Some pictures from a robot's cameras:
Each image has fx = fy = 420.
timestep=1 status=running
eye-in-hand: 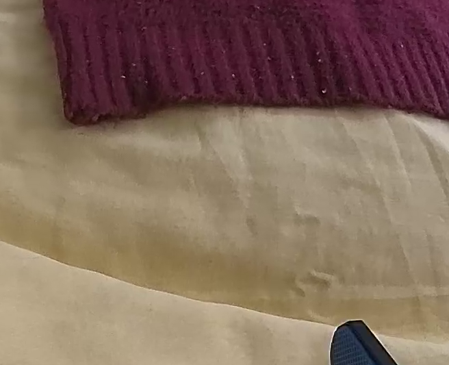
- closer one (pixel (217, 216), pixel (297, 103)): Pixel (217, 216).
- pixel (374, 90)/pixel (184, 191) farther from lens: Pixel (374, 90).
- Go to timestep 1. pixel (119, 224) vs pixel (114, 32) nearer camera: Pixel (119, 224).
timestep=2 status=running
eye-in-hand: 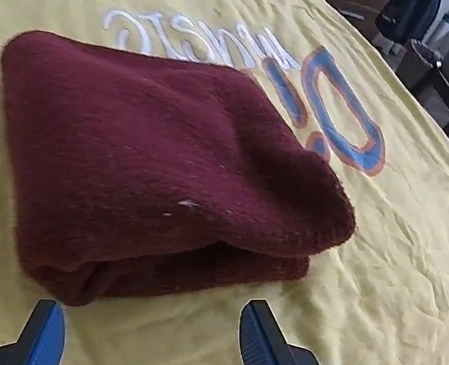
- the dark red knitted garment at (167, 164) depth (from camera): 27.4 cm.
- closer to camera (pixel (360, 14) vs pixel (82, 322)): Pixel (82, 322).
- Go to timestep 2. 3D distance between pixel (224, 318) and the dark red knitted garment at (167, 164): 13.2 cm.
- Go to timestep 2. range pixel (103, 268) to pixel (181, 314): 7.6 cm.
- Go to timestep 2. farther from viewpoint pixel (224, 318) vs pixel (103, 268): Pixel (224, 318).
